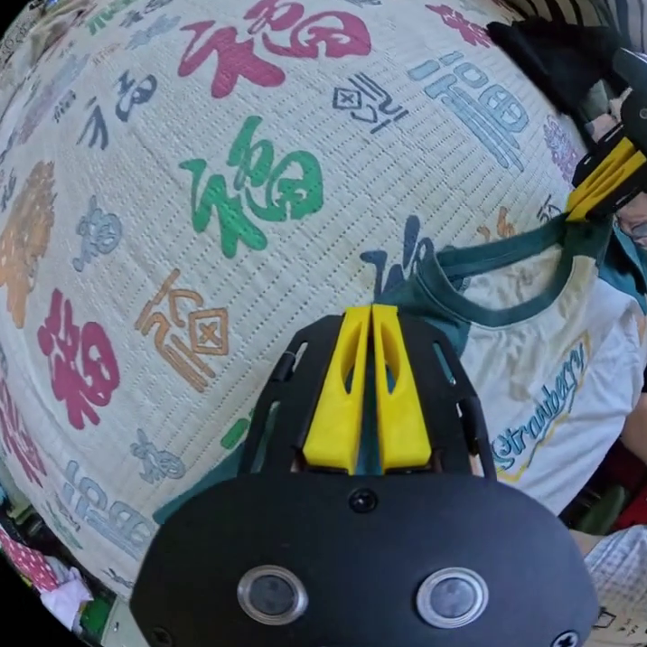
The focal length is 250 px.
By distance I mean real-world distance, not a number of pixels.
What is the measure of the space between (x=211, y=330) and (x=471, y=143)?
0.33m

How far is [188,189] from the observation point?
7.63 inches

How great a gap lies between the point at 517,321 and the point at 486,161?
18.4cm

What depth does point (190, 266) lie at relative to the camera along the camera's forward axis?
0.20 metres

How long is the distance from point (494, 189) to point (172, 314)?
0.35 metres

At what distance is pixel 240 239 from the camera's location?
199 mm

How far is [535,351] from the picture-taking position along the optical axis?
21.7cm

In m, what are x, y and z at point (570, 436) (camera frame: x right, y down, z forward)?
(0.357, 0.186, 0.239)

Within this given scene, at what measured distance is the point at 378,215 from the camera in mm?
202

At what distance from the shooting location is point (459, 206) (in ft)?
0.68

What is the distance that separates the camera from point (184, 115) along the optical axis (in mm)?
186

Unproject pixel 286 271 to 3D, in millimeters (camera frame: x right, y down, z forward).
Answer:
(-30, -41, 203)

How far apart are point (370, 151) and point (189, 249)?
0.18 metres

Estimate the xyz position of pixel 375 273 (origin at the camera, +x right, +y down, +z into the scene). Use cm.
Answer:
(4.3, -4.2, 20.6)

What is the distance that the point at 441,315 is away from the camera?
206 mm

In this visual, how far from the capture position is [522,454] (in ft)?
0.75

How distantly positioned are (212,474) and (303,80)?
0.40m

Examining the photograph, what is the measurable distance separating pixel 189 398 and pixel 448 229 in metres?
0.29
